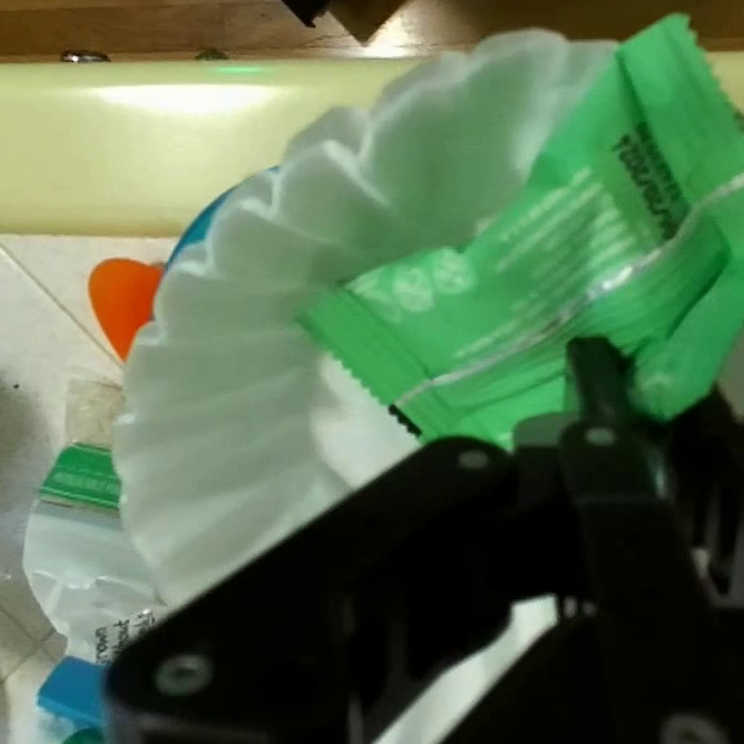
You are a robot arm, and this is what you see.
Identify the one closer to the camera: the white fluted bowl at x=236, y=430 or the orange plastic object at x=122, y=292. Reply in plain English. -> The white fluted bowl is nearer the lens.
